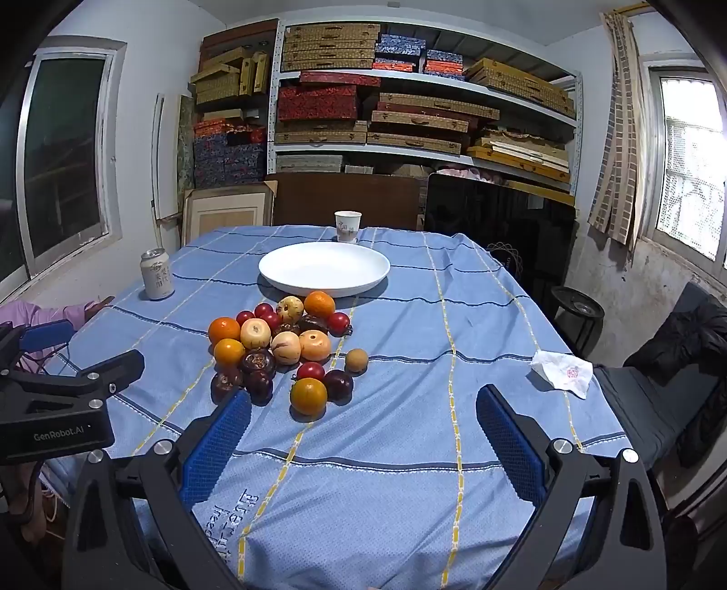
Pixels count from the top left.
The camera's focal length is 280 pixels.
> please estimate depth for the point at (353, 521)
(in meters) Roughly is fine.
0.17 meters.
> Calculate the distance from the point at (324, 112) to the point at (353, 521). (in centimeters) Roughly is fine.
160 centimeters.
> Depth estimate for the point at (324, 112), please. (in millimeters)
1203 millimeters.
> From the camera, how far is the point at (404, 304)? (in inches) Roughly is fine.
19 inches.
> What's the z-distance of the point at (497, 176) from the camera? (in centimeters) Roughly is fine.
145 centimeters.
